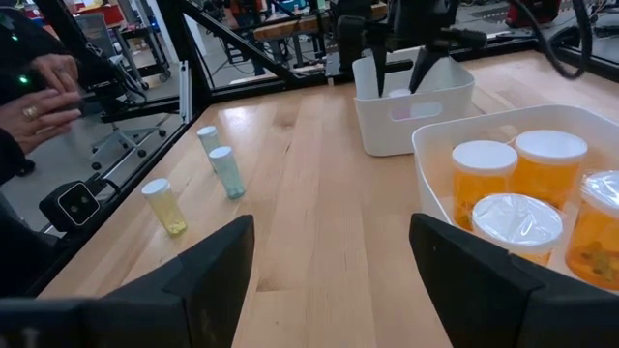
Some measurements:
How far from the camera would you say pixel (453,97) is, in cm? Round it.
35
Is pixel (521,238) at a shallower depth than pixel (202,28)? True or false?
true
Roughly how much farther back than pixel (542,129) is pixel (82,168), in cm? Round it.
241
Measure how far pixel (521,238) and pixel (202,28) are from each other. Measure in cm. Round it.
84
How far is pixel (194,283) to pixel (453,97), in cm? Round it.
36
